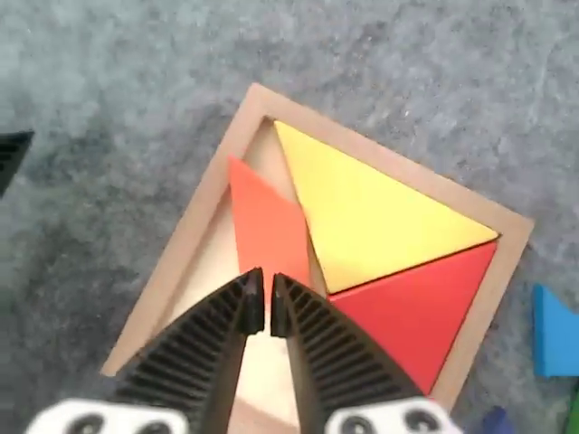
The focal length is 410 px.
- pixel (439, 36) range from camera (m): 0.169
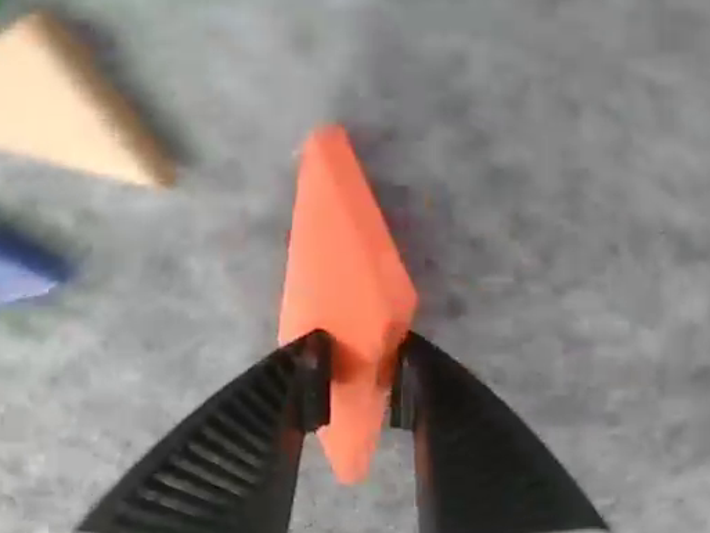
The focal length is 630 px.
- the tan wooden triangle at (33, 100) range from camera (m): 0.106
